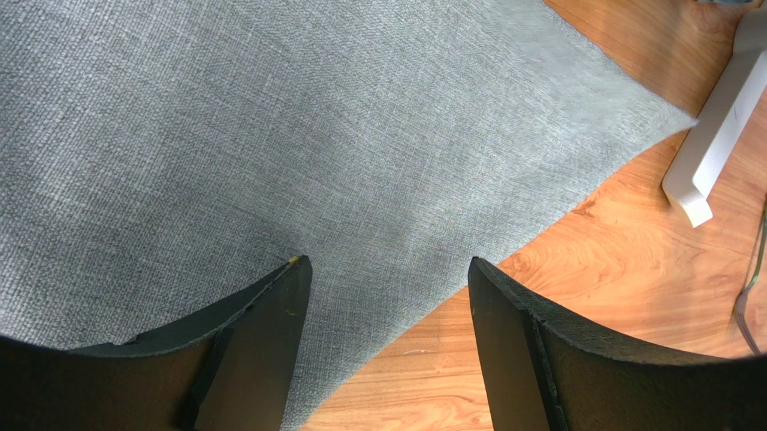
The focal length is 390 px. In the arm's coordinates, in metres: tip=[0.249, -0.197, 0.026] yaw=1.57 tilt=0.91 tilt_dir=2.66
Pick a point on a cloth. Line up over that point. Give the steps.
Cloth: pixel (374, 135)
Where the gripper would land: (361, 258)
Gap right in the picture ≈ 0.006 m
Gap up in the picture ≈ 0.052 m
Picture right, in the arm's axes = (cos(yaw), sin(yaw)) = (cos(1.57), sin(1.57)) = (0.001, 1.000)
Picture up, in the arm's axes = (-sin(yaw), cos(yaw)) = (-1.000, 0.001)
Move = gap right · picture right + gap up · picture up = 0.006 · (0.001, 1.000) + 0.052 · (-1.000, 0.001) = (-0.052, 0.006) m
New position = tip + move = (0.249, -0.197) + (-0.052, 0.006) = (0.197, -0.191) m
Length of the move = √((-0.052)² + 0.006²) = 0.052 m
Lined up before moving (within 0.02 m)? 0.052 ≥ 0.02, so no
